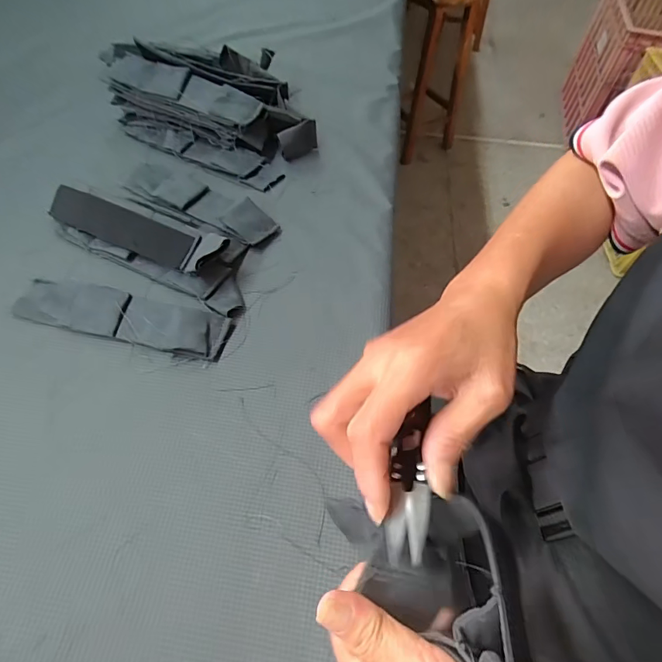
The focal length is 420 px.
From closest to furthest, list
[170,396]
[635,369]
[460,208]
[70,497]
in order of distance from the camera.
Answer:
[635,369] → [70,497] → [170,396] → [460,208]

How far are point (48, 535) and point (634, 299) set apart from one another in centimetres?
39.0

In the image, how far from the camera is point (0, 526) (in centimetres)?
29.8

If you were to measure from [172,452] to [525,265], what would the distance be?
291mm

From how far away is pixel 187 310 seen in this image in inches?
15.53

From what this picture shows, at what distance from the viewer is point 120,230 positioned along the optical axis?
1.457 feet

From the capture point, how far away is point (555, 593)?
0.248 m

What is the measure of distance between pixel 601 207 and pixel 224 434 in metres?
0.326

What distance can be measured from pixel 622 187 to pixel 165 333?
36.5 cm

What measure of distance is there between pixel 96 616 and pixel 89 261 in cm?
33.4

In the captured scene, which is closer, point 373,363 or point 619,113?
point 373,363

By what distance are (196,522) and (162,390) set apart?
0.116 meters

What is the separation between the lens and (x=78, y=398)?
358 mm

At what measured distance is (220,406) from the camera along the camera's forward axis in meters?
0.358

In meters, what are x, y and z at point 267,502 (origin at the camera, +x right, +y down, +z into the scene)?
(-0.047, 0.128, 0.313)

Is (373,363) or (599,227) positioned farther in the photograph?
(599,227)

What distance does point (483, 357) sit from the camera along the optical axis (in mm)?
194

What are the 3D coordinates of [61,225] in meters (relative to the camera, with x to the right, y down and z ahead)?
(-0.303, -0.119, 0.473)

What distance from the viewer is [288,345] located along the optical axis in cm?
39.5

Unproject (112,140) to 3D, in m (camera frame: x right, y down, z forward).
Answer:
(-0.320, -0.279, 0.615)

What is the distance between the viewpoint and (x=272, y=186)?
0.520 meters

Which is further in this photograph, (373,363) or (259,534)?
(259,534)

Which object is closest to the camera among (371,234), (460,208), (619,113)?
(619,113)
